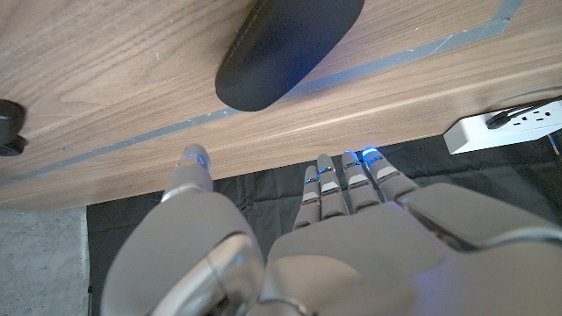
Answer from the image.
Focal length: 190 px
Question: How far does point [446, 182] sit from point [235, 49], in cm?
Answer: about 56 cm

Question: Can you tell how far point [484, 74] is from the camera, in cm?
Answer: about 26 cm

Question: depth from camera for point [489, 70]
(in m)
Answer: about 0.25 m

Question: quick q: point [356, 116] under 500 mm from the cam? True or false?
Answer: true

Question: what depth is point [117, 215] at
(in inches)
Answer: about 30 in

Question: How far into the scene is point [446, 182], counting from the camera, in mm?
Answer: about 481 mm

